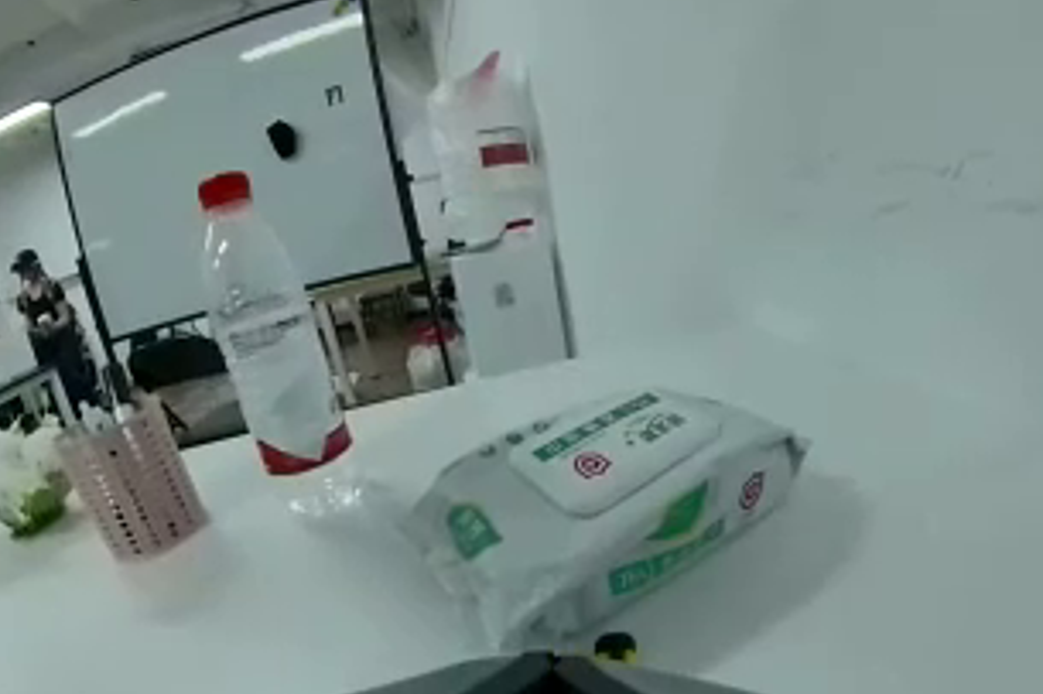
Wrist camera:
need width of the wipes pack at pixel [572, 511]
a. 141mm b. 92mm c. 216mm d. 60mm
b.
